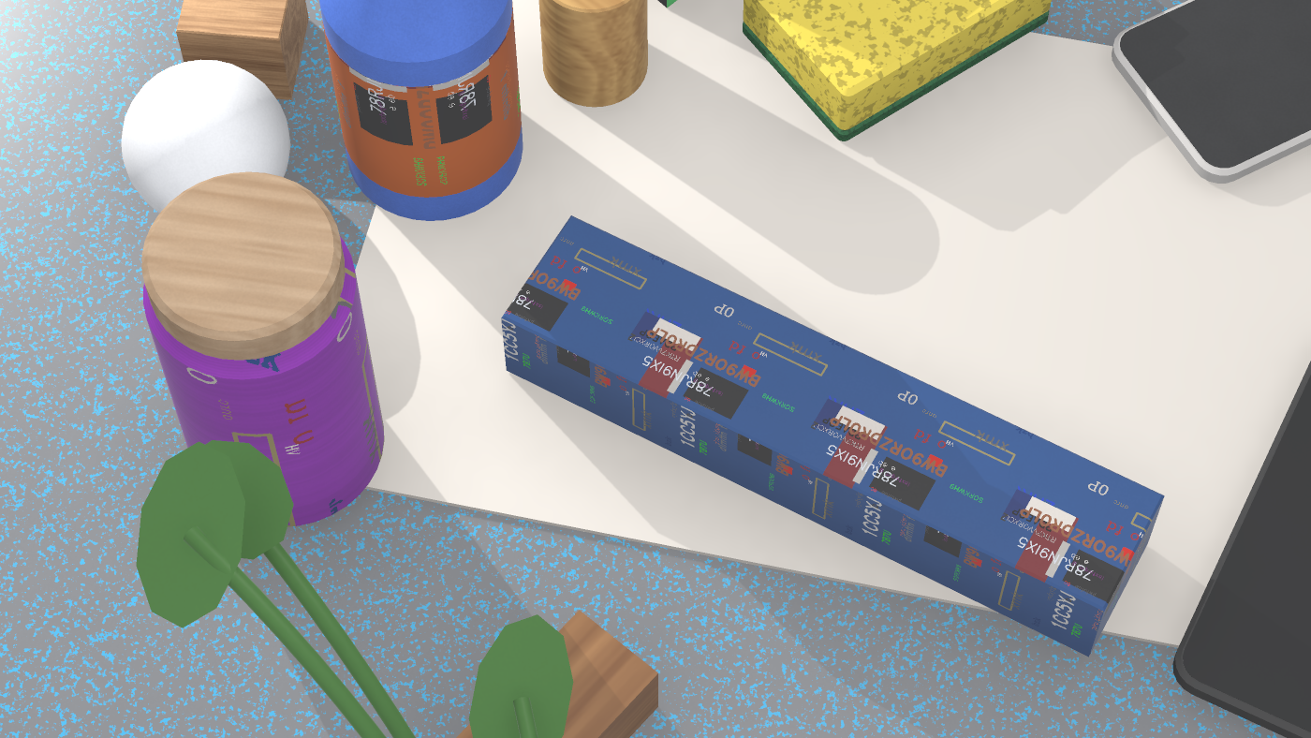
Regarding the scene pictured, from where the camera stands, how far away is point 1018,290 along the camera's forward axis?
3.062 feet

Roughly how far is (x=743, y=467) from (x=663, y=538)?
0.035 m

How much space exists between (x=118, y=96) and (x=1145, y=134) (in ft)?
1.197

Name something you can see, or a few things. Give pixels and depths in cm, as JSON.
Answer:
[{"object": "box", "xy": [831, 434], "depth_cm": 86.5}, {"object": "block", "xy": [247, 37], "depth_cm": 94.5}]

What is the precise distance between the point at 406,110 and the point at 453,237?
2.66 inches

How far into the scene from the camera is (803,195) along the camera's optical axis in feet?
3.126

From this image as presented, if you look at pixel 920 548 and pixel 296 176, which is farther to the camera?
pixel 296 176

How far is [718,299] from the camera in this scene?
2.920 ft

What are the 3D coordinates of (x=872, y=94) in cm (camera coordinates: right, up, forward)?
(7.5, 9.5, 94.7)

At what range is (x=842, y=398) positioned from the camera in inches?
34.31

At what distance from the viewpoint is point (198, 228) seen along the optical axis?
801 millimetres

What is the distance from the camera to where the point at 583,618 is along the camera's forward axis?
846 mm

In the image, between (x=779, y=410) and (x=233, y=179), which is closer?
(x=233, y=179)

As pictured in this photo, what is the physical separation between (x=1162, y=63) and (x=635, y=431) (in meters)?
0.236

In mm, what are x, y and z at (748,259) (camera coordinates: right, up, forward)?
(32, 37, 940)

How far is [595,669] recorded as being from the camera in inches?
32.99

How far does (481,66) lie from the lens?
2.901 feet

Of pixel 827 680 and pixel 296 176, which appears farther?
pixel 296 176
